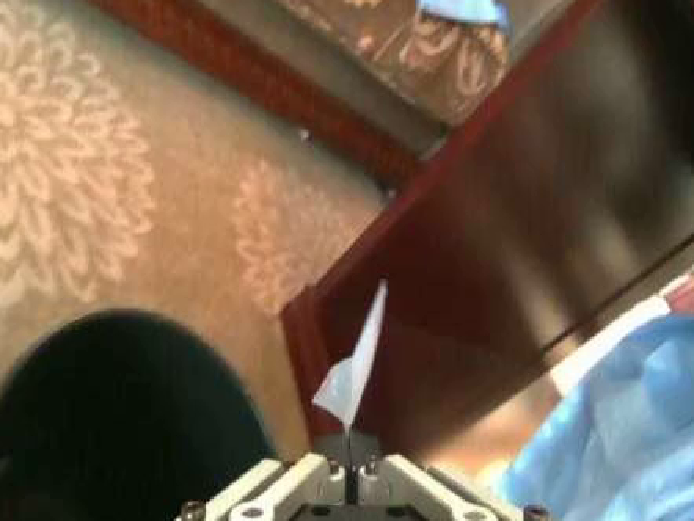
Query: Camera-to-surface at (74, 104) range? A rough figure will do.
Result: 76 centimetres.
Query: Need depth of the surface at (446, 94) from the camera. A rough figure will do.
Result: Approximately 112 centimetres.
Query: How far away does the surface at (231, 259) sit from the point where this was shot? A rough figure will do.
Result: That's 88 centimetres.
Query: What is the depth value of the surface at (360, 295)? A rough figure will do.
Result: The camera is 85 centimetres from the surface at (360, 295).
Query: How distant is the surface at (360, 295) from the surface at (74, 104)? A rough figure will do.
Result: 50 centimetres
